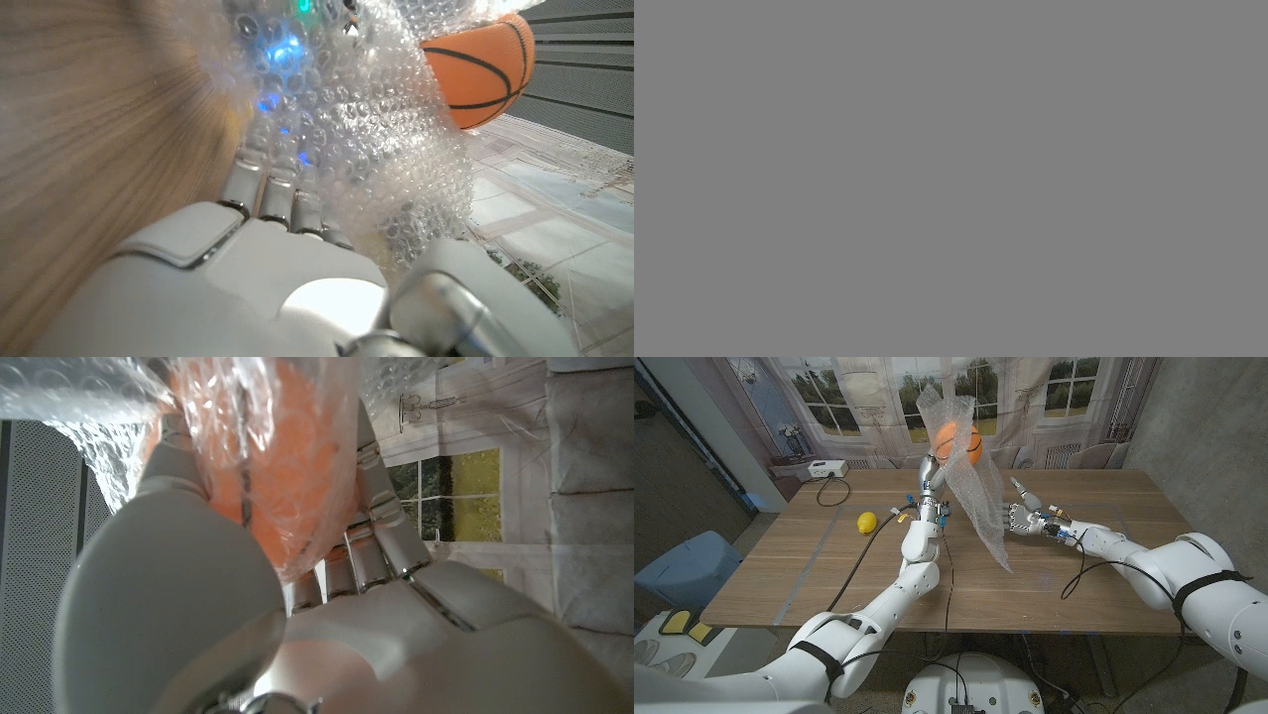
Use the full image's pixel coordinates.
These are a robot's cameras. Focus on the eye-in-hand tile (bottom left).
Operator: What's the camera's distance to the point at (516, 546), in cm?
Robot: 35.9 centimeters
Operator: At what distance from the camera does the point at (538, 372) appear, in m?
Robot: 0.376 meters
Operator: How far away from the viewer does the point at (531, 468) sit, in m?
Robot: 0.361 meters
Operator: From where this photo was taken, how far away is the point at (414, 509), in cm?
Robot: 43.2 centimeters
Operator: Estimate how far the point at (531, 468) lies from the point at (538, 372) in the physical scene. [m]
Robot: 0.157 meters
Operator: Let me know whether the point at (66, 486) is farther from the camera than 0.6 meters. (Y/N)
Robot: Y
